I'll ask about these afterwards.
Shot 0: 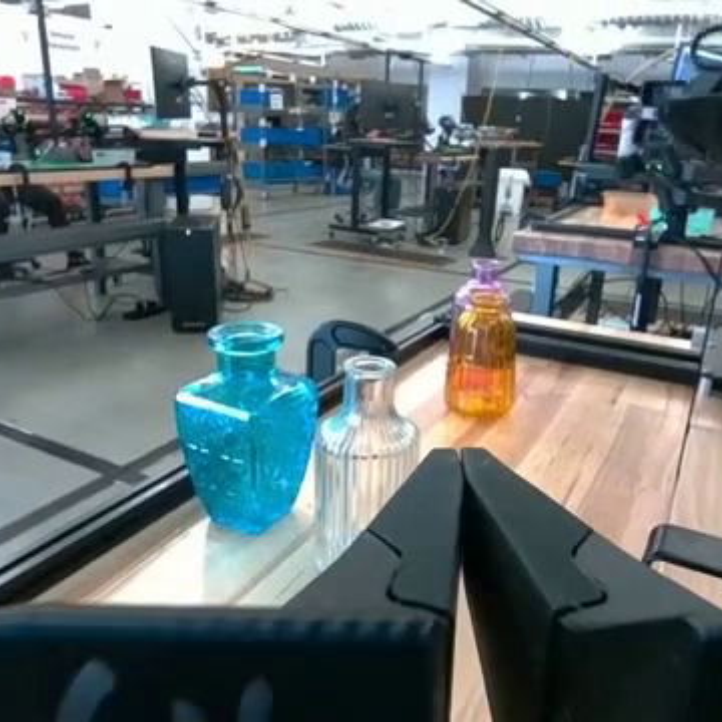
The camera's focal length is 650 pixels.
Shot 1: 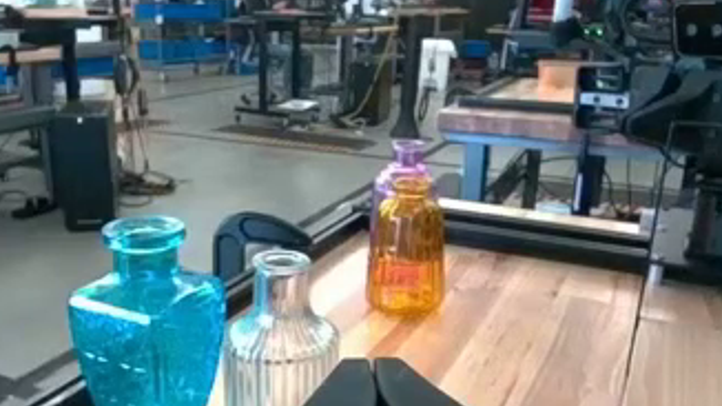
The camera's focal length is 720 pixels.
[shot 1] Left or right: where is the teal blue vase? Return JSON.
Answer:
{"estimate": "left"}
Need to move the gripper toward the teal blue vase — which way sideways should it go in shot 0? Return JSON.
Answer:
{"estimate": "left"}
